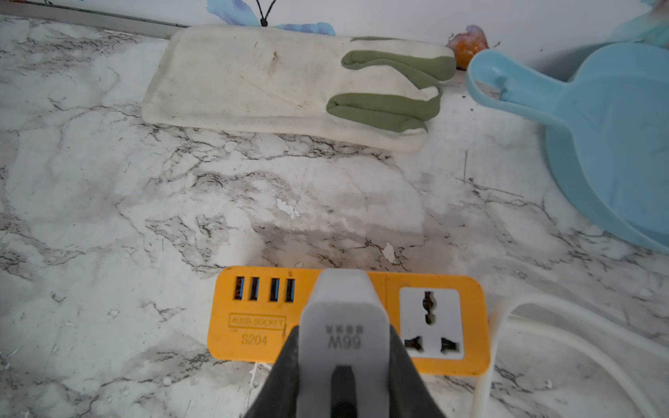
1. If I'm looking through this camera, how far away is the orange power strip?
5.3 inches.
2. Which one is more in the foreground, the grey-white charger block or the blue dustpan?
The grey-white charger block.
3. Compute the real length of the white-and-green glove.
9.7 inches.
